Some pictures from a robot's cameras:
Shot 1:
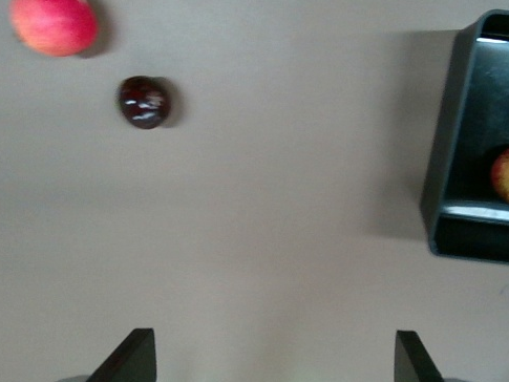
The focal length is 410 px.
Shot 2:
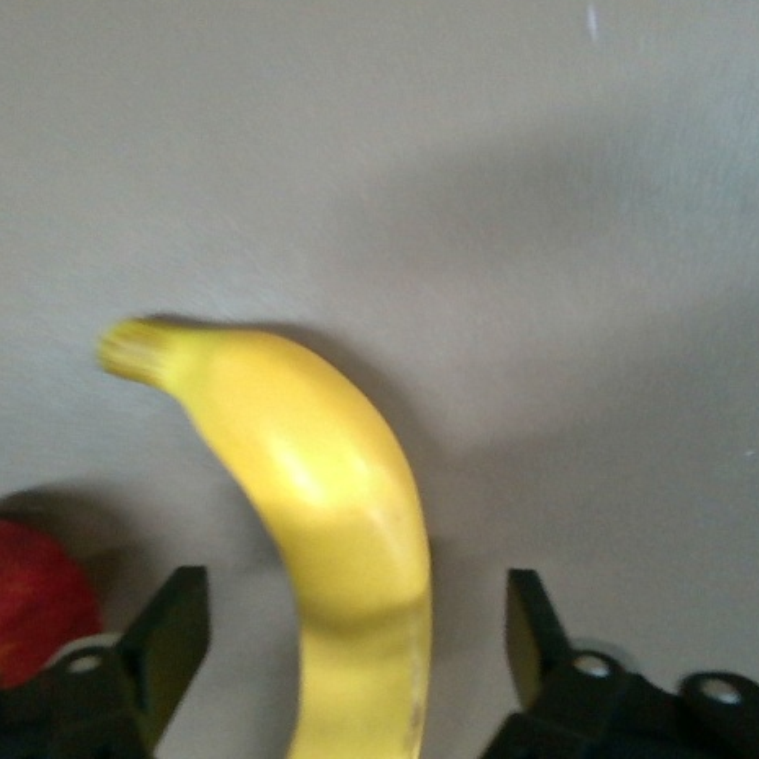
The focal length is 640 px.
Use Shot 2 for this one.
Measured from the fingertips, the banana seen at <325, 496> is 1.4 in away.
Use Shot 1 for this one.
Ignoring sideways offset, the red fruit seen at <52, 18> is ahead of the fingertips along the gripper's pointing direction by 10.8 in.
